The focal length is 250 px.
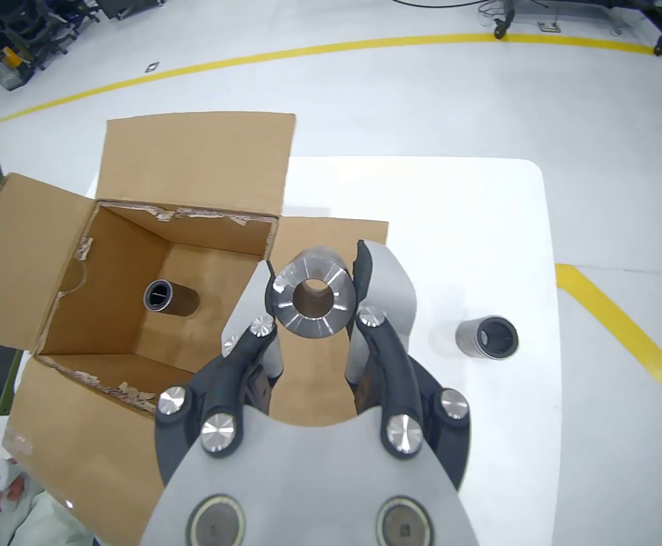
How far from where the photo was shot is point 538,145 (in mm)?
1054

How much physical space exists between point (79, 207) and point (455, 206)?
582 mm

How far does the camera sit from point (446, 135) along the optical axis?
1168 mm

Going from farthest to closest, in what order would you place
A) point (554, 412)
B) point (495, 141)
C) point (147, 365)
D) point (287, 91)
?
1. point (287, 91)
2. point (495, 141)
3. point (147, 365)
4. point (554, 412)

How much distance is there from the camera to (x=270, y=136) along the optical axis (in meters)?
0.279

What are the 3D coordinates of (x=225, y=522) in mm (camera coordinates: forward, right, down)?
(44, -19, 51)

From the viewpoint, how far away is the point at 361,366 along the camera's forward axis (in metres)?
0.087

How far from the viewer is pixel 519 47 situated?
4.196 feet

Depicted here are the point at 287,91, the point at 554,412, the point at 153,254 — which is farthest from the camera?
the point at 287,91

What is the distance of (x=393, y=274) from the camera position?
0.099 meters

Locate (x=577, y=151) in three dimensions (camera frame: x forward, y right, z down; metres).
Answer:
(1.004, 1.173, -0.507)

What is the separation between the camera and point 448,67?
1.316 m

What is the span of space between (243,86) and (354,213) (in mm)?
1672

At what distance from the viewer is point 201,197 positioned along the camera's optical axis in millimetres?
299

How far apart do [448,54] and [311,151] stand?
1043 millimetres

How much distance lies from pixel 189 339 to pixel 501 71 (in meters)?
1.901

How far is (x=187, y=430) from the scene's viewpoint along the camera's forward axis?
6.6cm

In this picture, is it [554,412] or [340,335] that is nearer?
[340,335]

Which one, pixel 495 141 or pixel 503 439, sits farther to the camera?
pixel 495 141

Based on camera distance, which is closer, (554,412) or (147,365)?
(554,412)

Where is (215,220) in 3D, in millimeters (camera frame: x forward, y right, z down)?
(314, -137, -54)

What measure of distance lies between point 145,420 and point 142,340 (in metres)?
0.242

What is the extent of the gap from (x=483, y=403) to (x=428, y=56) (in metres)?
1.829
